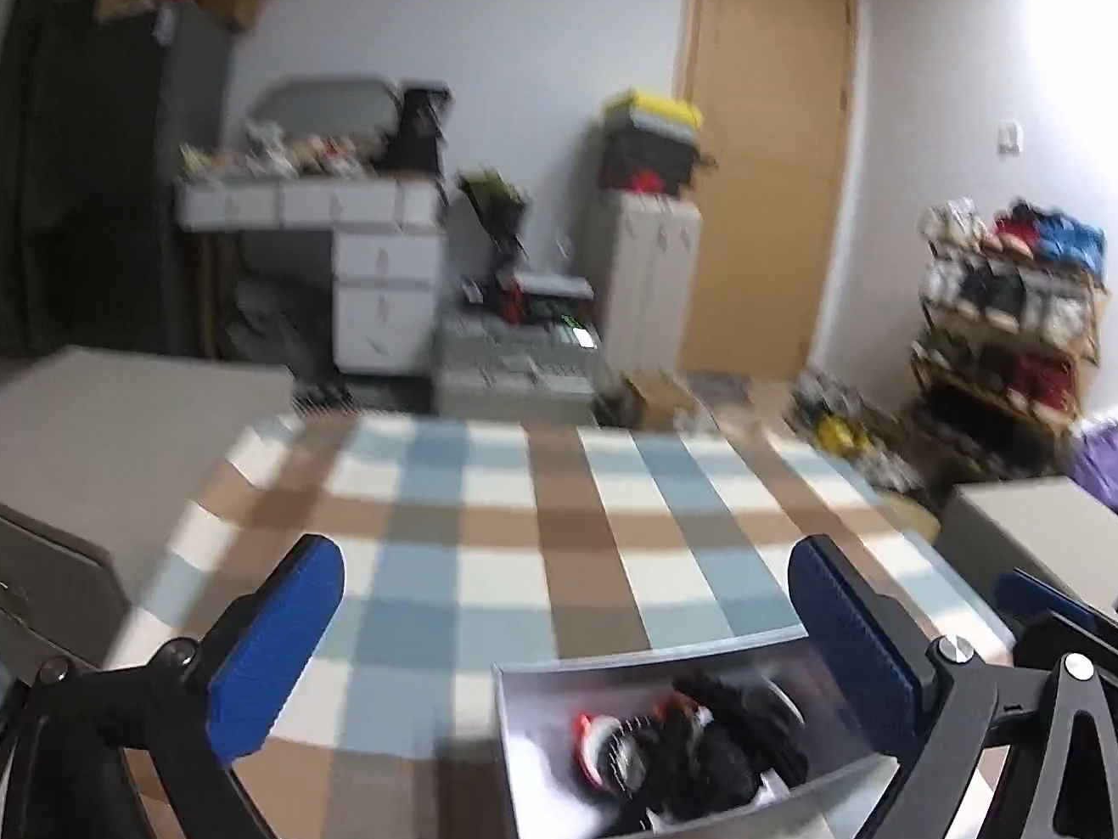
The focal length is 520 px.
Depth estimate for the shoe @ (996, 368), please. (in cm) Looks like 116.9 cm.
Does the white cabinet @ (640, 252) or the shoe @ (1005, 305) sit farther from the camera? The white cabinet, by depth.
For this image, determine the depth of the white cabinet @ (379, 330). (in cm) I'd say 161.8 cm.
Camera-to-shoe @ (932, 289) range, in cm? Maybe 135.6 cm.
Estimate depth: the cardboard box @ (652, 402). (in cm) 148.2 cm or so.
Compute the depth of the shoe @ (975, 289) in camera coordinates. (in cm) 115.5 cm from the camera.
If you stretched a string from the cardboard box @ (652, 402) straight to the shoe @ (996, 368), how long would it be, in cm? Around 108.8 cm, point to point.
